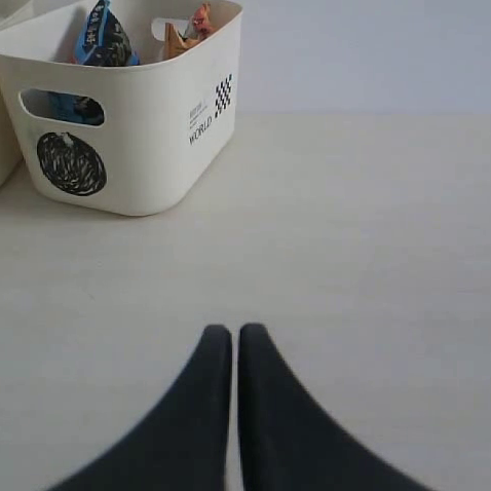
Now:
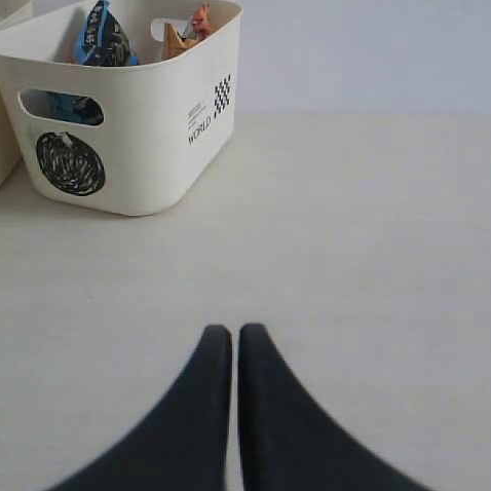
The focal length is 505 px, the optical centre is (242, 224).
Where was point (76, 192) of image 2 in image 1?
[77, 192]
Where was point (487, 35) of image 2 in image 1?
[488, 35]
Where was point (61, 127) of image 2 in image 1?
[62, 128]
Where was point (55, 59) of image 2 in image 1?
[56, 58]
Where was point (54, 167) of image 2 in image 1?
[55, 168]
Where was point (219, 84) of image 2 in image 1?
[220, 84]
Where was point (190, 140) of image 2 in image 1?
[191, 140]
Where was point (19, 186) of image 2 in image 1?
[20, 186]
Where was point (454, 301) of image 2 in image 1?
[455, 302]
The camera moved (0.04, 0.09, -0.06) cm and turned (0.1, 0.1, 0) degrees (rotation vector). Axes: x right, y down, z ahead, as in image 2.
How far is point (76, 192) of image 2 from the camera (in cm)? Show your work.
In image 1: (77, 192)
Lens distortion: small
Corrected for the turn = (77, 192) rotated by (-0.1, -0.1, 0) degrees = (76, 193)
Disparity in y = 193 - 192 = 1 px, too small to triangulate
Estimated depth ≈ 46.2 cm
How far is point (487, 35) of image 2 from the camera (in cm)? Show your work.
In image 1: (488, 35)
Lens distortion: small
Corrected for the turn = (488, 35) rotated by (-0.1, -0.1, 0) degrees = (487, 36)
Disparity in y = 36 - 35 = 1 px, too small to triangulate
Estimated depth ≈ 60.0 cm
